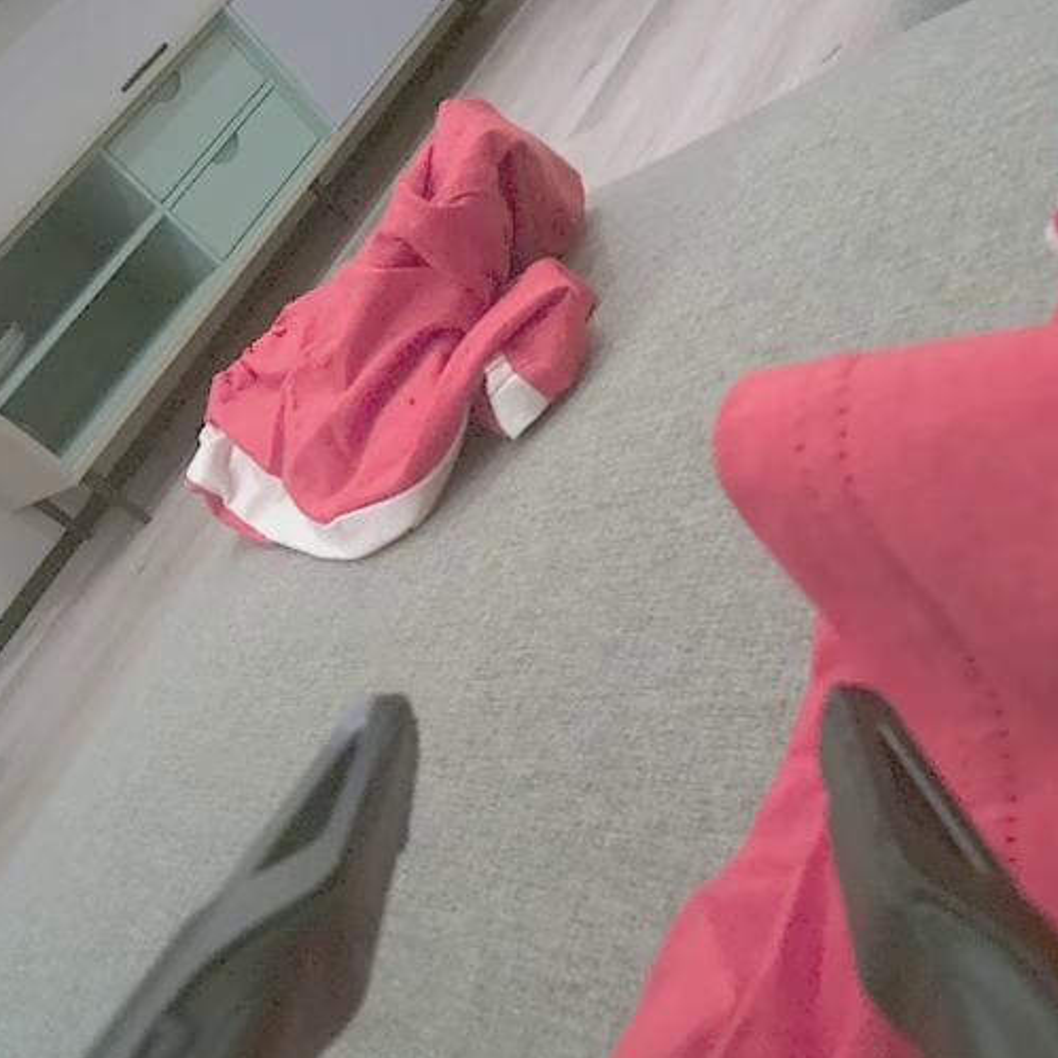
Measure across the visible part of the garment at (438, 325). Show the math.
Physical size ≈ 17.0 cm
Edge pixels: (262, 539), (569, 168)
Size in pixels = √((569 - 262)² + (539 - 168)²) = 482 px
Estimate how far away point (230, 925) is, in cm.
8.0
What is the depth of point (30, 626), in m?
2.079
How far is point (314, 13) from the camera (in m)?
2.298
